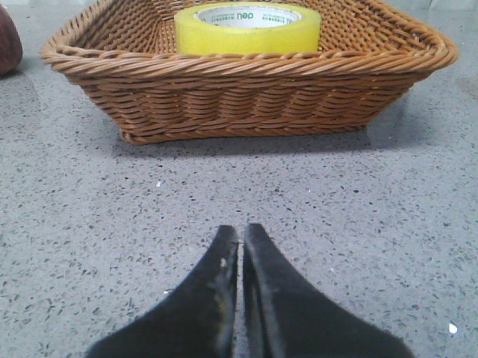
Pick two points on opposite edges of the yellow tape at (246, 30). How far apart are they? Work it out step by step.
Real size ≈ 10.4 cm
Opposite edges: (175, 28), (320, 28)
Size in the image = 320 - 175 = 145 px
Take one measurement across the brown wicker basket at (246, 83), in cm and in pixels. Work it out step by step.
Real size ≈ 20.1 cm
Opposite edges: (60, 71), (432, 71)
Size in the image = 432 - 60 = 372 px
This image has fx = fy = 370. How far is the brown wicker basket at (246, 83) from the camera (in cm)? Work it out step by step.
Distance = focal length · real size / size in the image = 370 · 20.1 / 372 = 20.0 cm
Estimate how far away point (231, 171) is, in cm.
22.7
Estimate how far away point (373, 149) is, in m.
0.248
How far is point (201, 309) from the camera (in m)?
0.065
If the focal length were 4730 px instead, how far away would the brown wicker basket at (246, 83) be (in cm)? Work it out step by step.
Distance = focal length · real size / size in the image = 4730 · 20.1 / 372 = 255.6 cm
